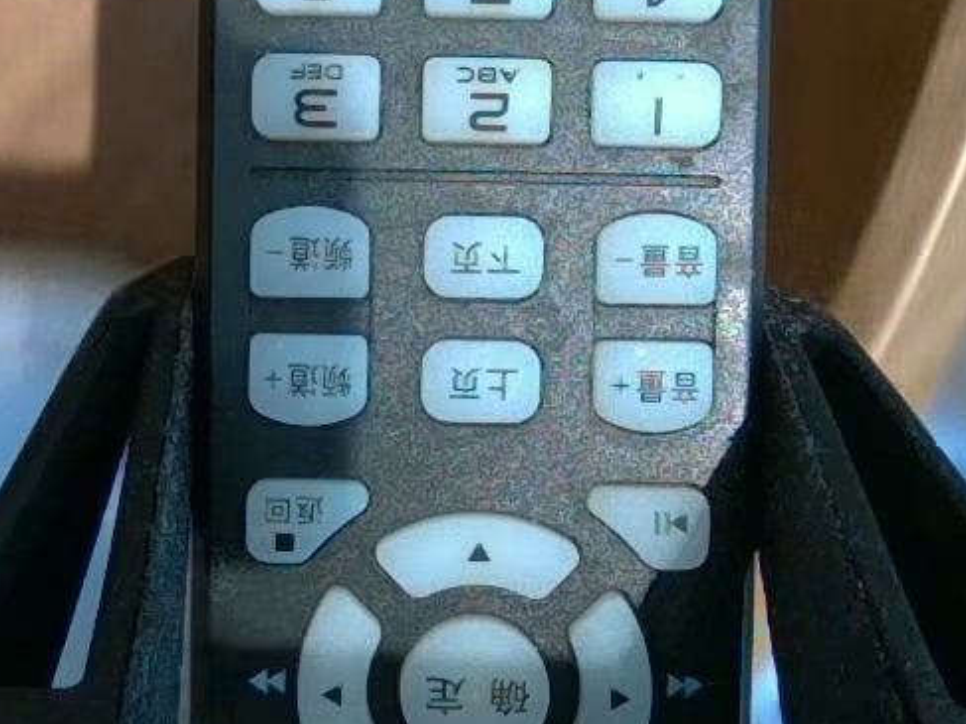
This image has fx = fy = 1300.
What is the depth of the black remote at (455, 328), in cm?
8.6
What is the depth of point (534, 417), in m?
0.086
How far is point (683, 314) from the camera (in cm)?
8.6
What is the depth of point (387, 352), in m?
0.086
